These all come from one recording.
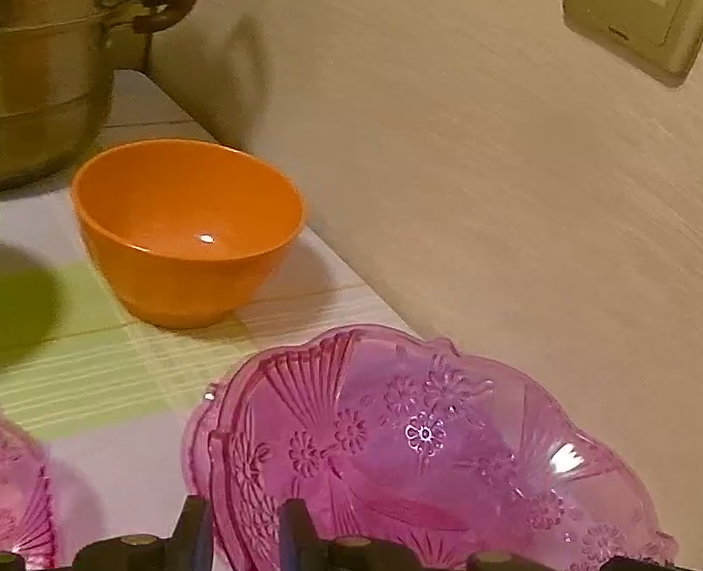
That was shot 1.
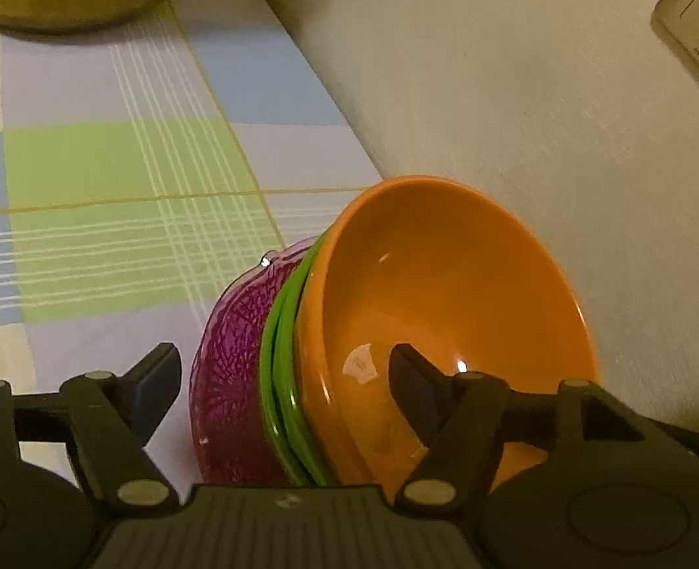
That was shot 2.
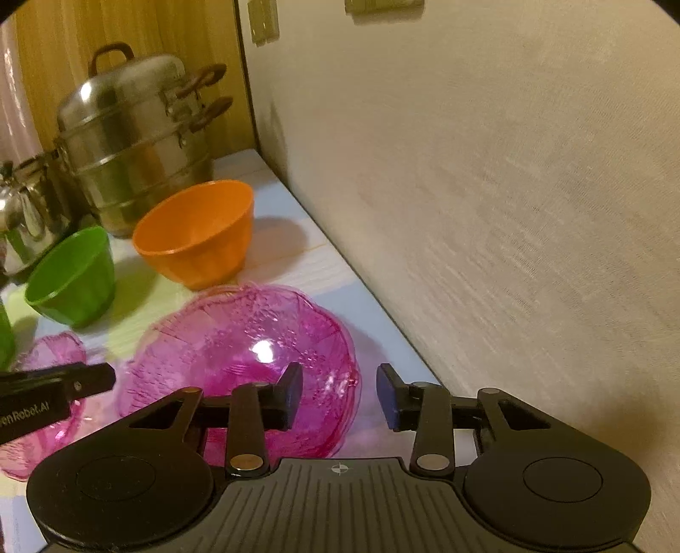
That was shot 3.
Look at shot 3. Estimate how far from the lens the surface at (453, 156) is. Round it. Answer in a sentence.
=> It's 15cm away.
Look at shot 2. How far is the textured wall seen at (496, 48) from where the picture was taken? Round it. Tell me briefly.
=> Maybe 32cm.
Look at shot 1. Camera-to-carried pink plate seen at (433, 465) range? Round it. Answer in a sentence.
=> I'd say 22cm.
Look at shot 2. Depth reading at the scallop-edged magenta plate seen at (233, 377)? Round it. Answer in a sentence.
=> It's roughly 23cm from the lens.
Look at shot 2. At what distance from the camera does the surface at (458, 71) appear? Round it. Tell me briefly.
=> Roughly 35cm from the viewpoint.
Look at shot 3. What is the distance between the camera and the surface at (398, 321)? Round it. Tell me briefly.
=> Depth: 29cm.
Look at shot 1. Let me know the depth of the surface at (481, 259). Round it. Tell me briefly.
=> 44cm.
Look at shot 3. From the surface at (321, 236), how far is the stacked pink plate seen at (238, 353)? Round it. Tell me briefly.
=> Around 20cm.
